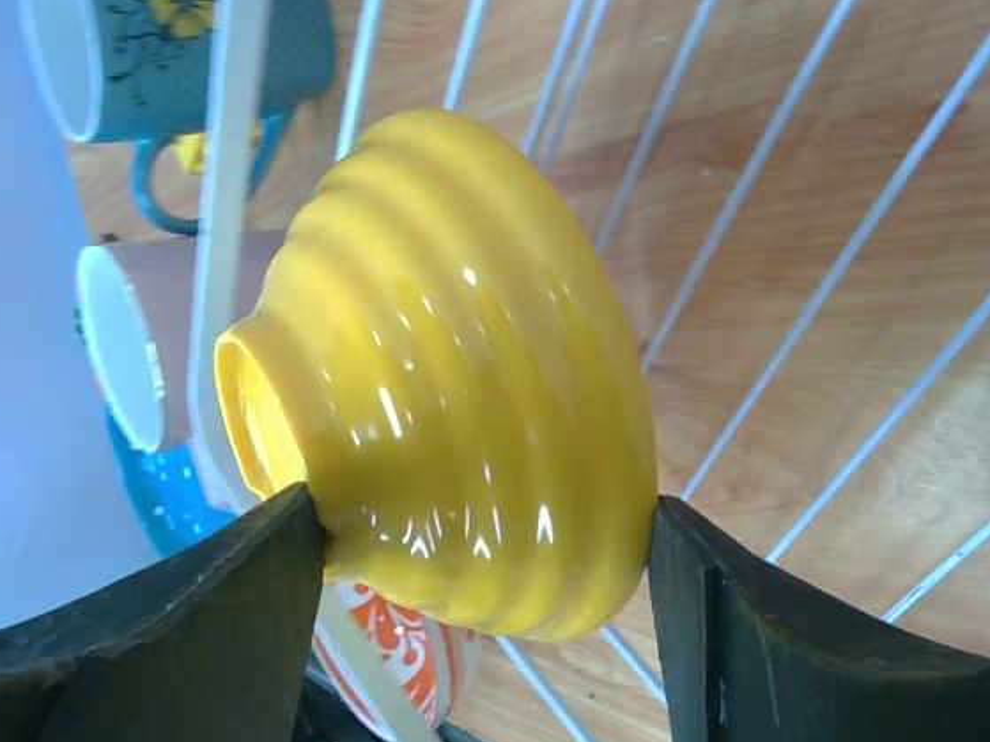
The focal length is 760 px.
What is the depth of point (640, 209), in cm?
23.8
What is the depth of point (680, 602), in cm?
11.4
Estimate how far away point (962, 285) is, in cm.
17.7
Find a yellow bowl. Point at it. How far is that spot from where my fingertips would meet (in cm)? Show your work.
Where the fingertips would meet: at (486, 504), depth ≈ 14.9 cm
Yellow bowl: at (433, 381), depth ≈ 12.8 cm
Ahead = object depth - fingertip depth = 12.8 - 14.9 = -2.1 cm
Right of the fingertips ≈ -0.8 cm
Down from the fingertips ≈ -2.3 cm
Straight-line distance = √(ahead² + right² + down²) = √((-2.1)² + (-0.8)² + (-2.3)²) = 3.2 cm
